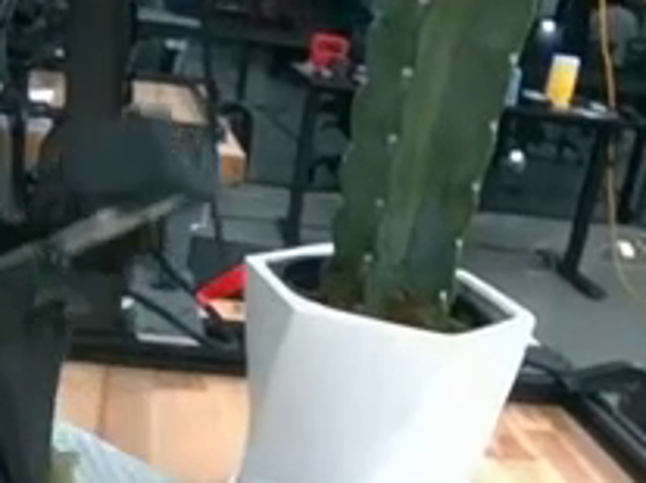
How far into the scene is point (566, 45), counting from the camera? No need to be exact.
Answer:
~4945 millimetres.
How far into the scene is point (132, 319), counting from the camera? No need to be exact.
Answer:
~745 millimetres.
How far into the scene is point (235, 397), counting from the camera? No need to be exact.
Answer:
~702 millimetres.
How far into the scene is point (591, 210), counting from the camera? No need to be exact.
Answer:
~4797 millimetres.
